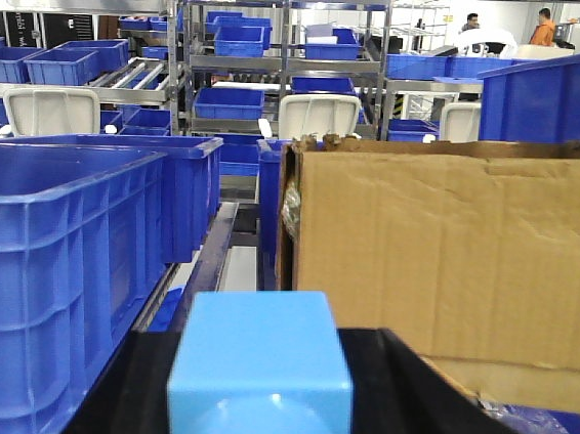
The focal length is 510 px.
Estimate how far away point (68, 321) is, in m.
0.343
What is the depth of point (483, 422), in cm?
7.8
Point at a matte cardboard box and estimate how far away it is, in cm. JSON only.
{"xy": [448, 245], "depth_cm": 38.2}
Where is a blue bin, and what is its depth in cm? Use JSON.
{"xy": [533, 101], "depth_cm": 86.8}
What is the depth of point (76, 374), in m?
0.368
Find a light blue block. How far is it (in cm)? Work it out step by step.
Location: (259, 388)
Edge pixels: (168, 391), (351, 391)
Apparent span = 351 - 168 = 183 px
Actual span ≈ 2.9 cm
Depth = focal length · actual span / apparent span = 510 · 2.9 / 183 = 8.1 cm
